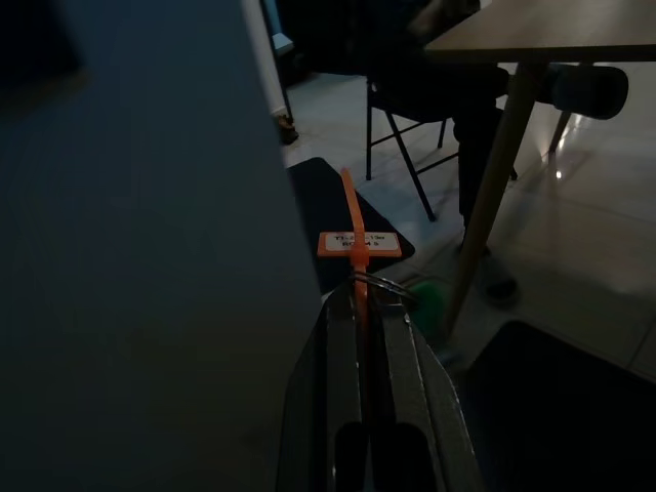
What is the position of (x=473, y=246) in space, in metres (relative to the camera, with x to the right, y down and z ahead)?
(0.290, -0.005, 0.850)

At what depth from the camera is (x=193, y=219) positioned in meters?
0.345

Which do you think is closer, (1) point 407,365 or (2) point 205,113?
(1) point 407,365

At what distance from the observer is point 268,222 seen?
405 mm

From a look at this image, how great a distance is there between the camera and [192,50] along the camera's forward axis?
0.965 ft

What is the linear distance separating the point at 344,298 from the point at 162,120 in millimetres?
261

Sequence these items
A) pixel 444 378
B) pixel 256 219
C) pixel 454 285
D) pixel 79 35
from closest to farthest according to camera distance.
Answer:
1. pixel 444 378
2. pixel 79 35
3. pixel 256 219
4. pixel 454 285

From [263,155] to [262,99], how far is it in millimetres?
48

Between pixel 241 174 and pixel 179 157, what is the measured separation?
5.9 centimetres

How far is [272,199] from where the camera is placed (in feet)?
1.306

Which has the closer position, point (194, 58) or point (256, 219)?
point (194, 58)

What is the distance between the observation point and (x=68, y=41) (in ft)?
0.771

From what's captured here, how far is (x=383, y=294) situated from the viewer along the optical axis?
9.8 cm

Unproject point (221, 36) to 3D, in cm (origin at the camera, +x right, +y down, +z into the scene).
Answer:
(-8.1, -15.8, 30.6)

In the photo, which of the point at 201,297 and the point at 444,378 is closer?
the point at 444,378

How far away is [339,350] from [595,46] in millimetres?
596

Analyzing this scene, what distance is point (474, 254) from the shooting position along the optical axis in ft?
2.816

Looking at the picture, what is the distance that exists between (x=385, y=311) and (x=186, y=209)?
284 mm

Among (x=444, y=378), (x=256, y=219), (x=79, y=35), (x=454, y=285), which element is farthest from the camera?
(x=454, y=285)

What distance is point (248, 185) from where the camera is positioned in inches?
14.63

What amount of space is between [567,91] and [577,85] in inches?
0.92

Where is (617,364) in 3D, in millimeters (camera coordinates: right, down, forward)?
(616, 249, 892)

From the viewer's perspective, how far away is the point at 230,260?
38.9cm
